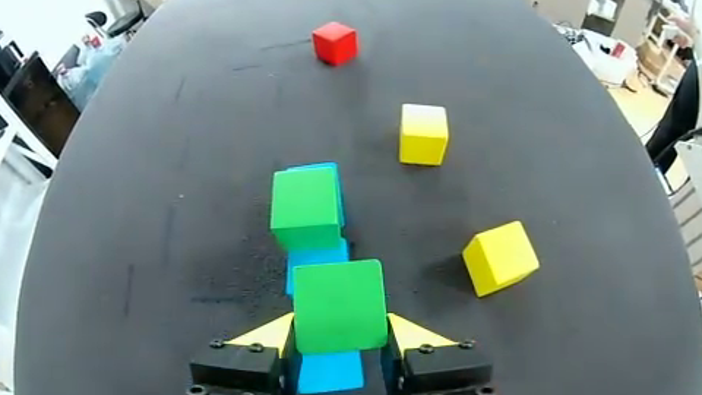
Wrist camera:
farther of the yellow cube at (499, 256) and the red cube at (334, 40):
red cube
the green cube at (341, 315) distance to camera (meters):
0.10
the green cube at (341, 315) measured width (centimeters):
3
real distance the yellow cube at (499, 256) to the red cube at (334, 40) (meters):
0.23
